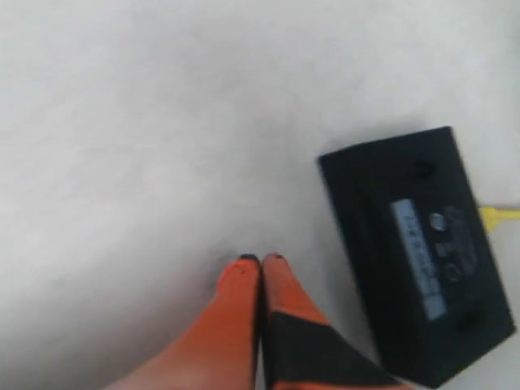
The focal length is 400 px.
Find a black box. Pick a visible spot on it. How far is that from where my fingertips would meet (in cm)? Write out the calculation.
Where the fingertips would meet: pixel (264, 283), depth: about 12.0 cm
Black box: pixel (425, 268), depth: about 13.1 cm
Forward = object depth - fingertip depth = 13.1 - 12.0 = 1.1 cm
Right of the fingertips: about 5.2 cm
Down from the fingertips: about -0.2 cm
Total distance = sqrt(forward^2 + right^2 + down^2) = sqrt(1.1^2 + 5.2^2 + (-0.2)^2) = 5.3 cm
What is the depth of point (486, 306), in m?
0.144
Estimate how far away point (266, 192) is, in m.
0.133
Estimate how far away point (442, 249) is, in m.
0.136
